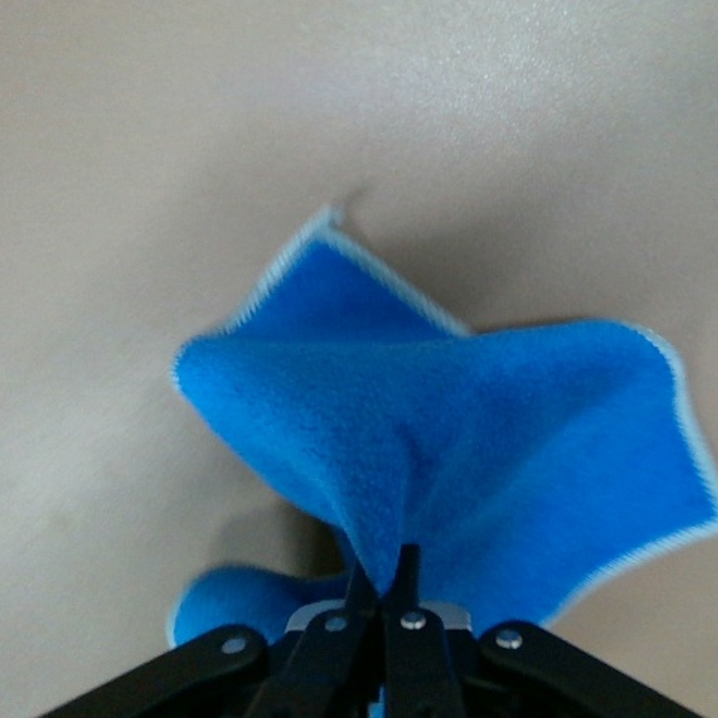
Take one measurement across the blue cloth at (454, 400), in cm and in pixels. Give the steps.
Actual size ~ 18.5 cm
Opposite edges: (291, 244), (627, 567)
Size in pixels = sqrt((627 - 291)**2 + (567 - 244)**2) = 466 px
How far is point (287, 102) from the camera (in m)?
0.188
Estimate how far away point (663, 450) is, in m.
0.223
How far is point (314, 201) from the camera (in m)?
0.198
